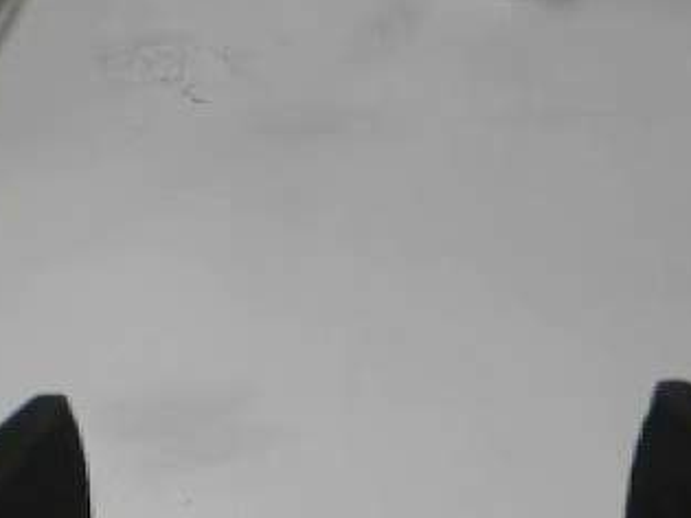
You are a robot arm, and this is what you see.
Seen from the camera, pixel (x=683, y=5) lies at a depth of 52.7 cm.
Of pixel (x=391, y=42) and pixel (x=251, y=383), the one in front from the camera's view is pixel (x=251, y=383).
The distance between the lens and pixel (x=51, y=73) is 50.9 cm.
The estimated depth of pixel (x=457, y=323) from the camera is 40.9 cm.
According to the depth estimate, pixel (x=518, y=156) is 46.5 cm from the camera.
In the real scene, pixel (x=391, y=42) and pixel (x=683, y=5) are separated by 14.7 cm, point to point.
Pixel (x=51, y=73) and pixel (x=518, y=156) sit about 22.1 cm from each other.
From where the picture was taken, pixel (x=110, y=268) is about 43.2 cm away.
